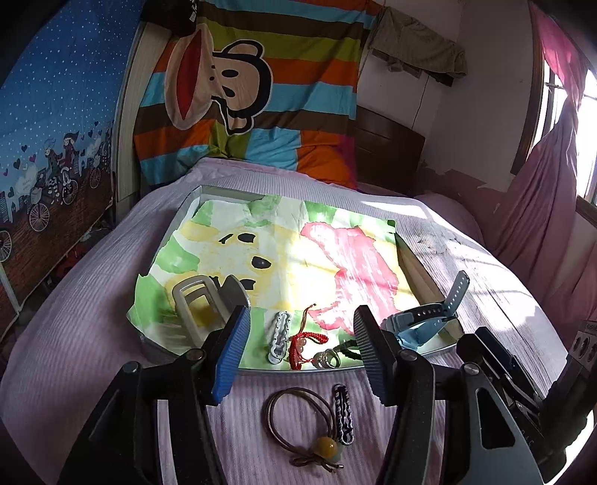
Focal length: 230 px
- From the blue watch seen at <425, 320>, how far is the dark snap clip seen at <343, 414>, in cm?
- About 11.9 cm.
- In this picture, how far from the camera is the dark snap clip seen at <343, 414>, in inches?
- About 5.9 in.
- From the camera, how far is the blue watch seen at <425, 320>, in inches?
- About 7.7 in.
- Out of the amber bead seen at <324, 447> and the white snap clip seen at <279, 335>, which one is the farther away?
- The white snap clip.
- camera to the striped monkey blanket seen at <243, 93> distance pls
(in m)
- About 1.075 m.
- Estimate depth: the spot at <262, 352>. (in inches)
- About 6.9 in.
